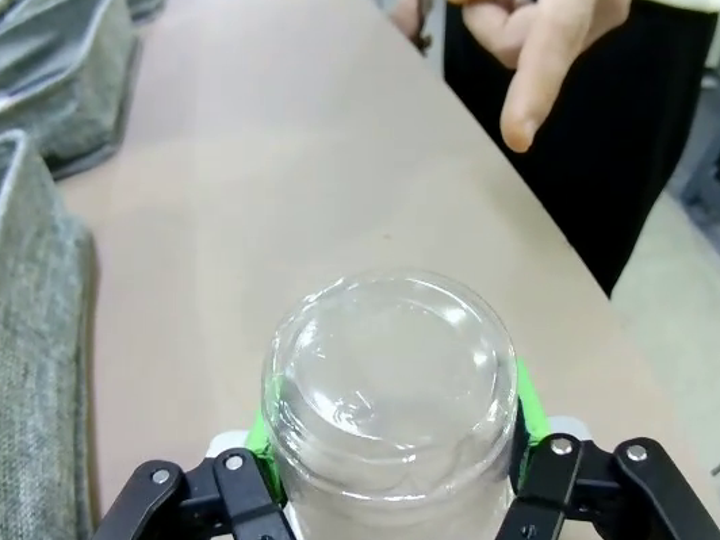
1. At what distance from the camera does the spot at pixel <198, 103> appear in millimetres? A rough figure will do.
The distance from the camera to the spot at pixel <198, 103> is 399 mm.
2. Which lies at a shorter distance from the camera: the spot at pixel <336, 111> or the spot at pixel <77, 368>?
Of the two, the spot at pixel <336, 111> and the spot at pixel <77, 368>, the one nearest the camera is the spot at pixel <77, 368>.
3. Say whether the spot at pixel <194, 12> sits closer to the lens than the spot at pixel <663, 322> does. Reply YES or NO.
YES
